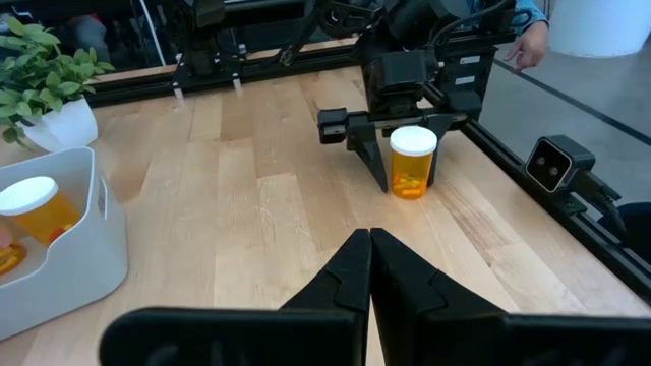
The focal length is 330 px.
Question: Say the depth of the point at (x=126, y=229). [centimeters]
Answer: 34 centimeters

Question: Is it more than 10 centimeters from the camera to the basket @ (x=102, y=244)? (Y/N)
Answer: Y

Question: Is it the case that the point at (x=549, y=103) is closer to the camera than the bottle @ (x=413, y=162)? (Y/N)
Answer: N

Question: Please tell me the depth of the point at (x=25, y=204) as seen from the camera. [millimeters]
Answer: 279 millimeters

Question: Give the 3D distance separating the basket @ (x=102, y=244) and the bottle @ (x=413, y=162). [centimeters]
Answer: 28 centimeters

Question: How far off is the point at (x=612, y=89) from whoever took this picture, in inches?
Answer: 85 inches

